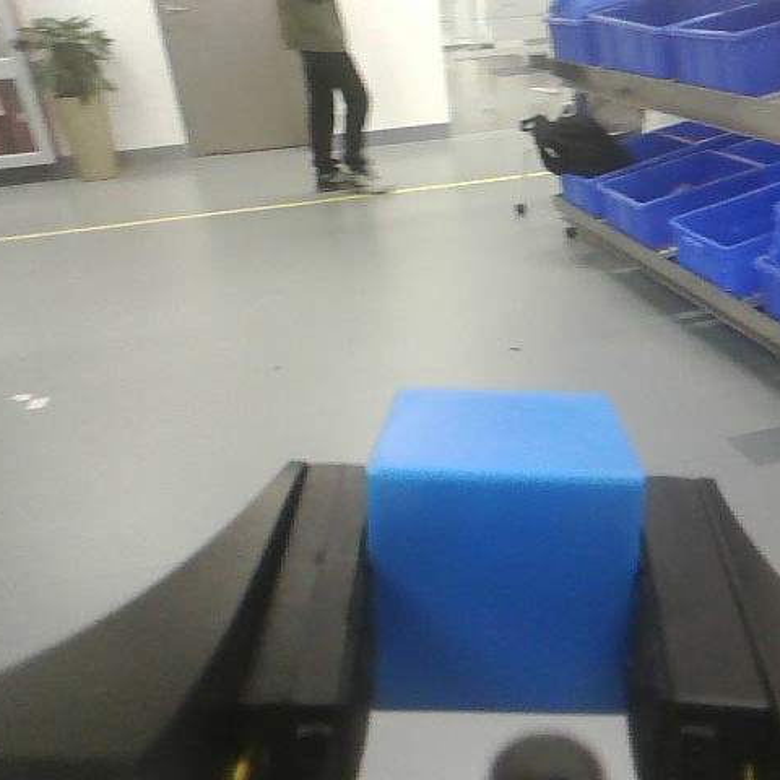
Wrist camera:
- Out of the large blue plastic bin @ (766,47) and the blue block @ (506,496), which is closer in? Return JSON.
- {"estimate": "blue block"}
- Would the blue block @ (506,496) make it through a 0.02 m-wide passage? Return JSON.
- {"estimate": false}
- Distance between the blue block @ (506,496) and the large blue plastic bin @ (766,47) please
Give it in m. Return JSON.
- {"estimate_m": 1.807}
